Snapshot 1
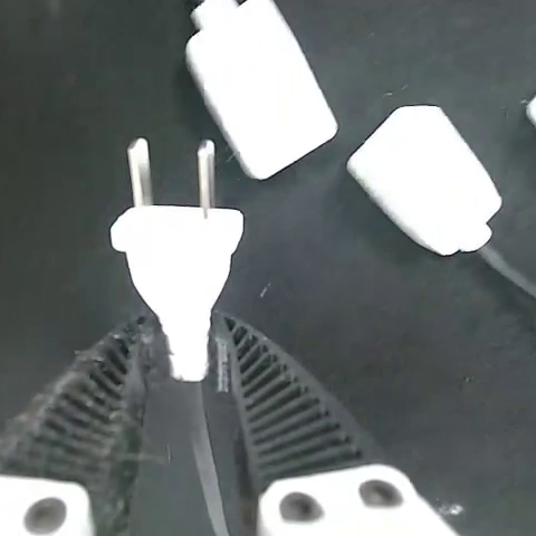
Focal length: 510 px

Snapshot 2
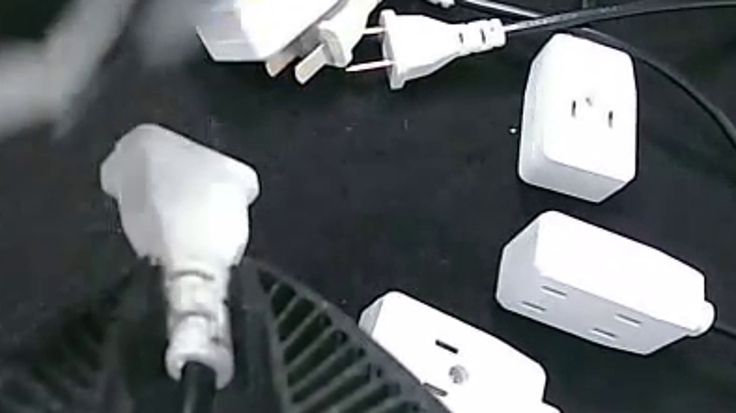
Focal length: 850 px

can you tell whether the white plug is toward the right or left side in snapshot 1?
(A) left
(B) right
B
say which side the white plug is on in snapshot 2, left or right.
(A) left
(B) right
B
